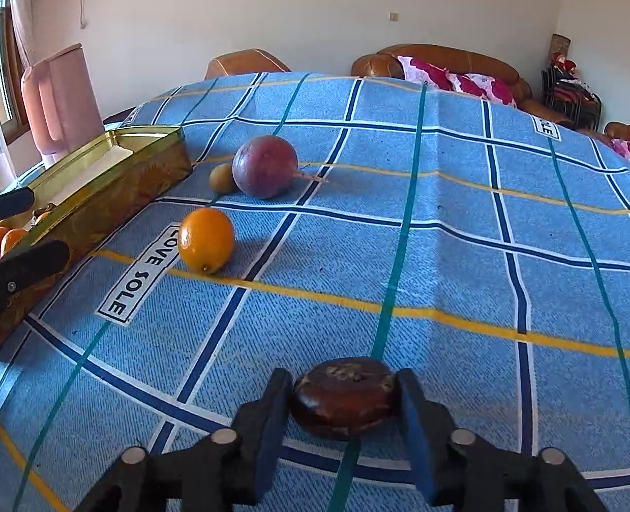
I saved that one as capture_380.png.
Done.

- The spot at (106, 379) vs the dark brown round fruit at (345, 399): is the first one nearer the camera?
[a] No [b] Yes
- a
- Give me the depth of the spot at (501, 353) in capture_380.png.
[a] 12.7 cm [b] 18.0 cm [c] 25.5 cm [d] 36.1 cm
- a
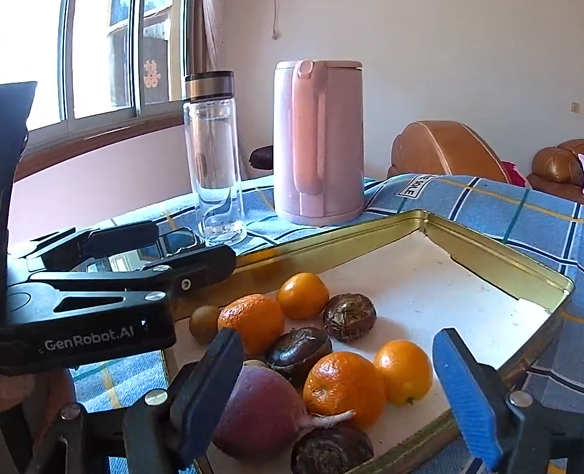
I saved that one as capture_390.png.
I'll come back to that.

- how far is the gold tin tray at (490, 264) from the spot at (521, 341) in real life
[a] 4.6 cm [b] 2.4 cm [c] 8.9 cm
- c
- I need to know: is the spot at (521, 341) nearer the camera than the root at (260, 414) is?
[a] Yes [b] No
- b
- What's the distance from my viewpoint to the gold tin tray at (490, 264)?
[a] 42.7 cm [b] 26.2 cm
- b
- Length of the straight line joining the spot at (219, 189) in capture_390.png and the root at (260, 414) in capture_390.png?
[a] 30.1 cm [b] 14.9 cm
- a
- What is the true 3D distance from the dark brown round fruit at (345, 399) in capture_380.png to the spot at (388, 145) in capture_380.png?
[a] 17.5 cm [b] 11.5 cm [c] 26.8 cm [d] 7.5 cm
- c
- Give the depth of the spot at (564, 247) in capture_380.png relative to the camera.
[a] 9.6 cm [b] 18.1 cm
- b
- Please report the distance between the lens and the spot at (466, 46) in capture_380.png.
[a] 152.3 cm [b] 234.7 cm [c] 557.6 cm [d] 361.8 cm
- b
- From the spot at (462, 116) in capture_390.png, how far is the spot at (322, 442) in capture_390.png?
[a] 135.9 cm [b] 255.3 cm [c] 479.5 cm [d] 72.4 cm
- b
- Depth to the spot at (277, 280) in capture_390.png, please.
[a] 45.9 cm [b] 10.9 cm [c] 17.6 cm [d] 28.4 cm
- d
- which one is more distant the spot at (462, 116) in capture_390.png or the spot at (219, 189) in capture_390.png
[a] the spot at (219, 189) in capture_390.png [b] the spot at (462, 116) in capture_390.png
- b
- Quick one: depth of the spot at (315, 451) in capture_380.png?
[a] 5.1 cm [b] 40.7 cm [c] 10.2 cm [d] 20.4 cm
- c
